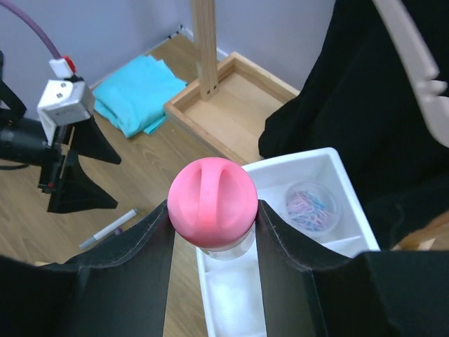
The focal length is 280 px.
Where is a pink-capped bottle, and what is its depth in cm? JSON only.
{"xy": [212, 203], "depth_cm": 11.4}
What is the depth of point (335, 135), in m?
0.332
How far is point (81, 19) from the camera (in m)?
0.620
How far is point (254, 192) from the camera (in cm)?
12.7
